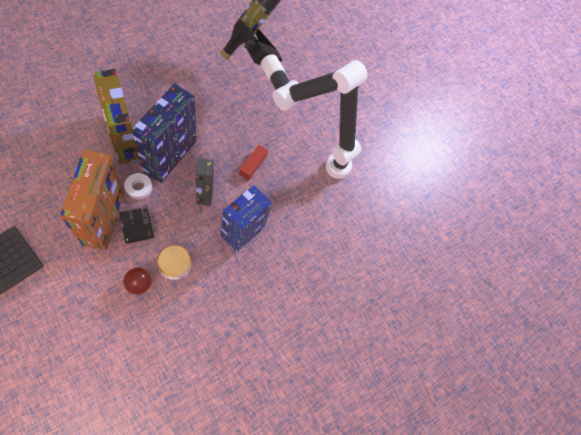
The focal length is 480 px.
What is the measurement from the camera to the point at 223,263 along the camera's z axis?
1271 millimetres

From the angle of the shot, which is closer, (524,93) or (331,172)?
(331,172)

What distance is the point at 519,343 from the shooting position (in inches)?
52.15

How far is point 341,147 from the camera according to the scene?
4.273ft

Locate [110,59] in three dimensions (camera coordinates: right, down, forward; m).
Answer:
(-0.534, -0.470, 1.438)

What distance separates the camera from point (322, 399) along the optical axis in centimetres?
118.8

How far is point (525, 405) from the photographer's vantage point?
49.81 inches

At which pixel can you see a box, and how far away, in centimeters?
(204, 181), 118.1 centimeters

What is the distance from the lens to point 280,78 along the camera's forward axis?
123.8cm

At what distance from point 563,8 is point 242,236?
1.57m

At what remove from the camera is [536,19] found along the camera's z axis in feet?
5.91

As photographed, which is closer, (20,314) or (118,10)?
(20,314)

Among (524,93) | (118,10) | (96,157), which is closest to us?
(96,157)

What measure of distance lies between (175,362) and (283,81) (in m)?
0.75

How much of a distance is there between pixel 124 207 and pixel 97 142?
211 mm

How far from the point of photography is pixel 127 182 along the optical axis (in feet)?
4.22

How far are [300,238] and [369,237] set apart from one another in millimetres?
201

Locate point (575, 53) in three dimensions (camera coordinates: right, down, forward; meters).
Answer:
(1.038, -0.601, 1.769)
